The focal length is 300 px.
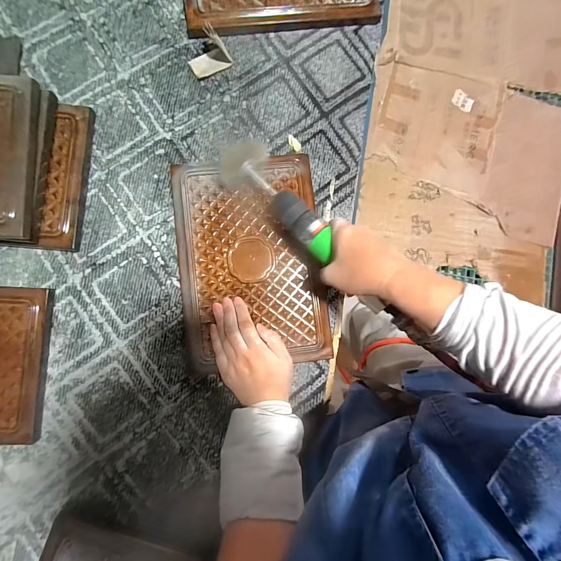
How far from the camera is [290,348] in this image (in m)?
0.43

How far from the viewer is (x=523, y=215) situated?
1.45m

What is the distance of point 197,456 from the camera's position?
0.43m

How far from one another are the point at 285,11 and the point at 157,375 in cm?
60.8

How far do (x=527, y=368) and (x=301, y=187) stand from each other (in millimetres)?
344

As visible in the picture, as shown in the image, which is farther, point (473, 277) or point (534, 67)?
point (534, 67)

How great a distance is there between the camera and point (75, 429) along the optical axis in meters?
0.42

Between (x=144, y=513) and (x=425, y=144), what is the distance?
1.70 m

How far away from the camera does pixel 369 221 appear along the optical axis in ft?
4.39

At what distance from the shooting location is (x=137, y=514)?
1.384ft

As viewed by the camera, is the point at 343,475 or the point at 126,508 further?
the point at 126,508

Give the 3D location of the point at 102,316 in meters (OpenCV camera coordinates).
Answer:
(-0.263, 0.053, 0.437)

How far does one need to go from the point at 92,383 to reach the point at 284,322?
29.2 cm

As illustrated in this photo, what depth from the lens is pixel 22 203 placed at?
382 mm

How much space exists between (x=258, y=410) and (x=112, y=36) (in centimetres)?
60.5

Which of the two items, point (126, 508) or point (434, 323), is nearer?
point (434, 323)

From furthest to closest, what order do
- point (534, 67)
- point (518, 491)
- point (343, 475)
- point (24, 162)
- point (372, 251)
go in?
point (534, 67) → point (24, 162) → point (372, 251) → point (343, 475) → point (518, 491)

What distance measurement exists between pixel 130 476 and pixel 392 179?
1424mm

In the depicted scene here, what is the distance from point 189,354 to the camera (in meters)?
0.44

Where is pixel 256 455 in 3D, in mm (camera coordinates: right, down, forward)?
(-28, 204, 344)

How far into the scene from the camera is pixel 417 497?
7.81 inches

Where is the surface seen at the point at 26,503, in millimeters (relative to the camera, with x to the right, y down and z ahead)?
(-353, 310, 412)

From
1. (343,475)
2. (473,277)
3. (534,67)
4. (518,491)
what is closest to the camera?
(518,491)
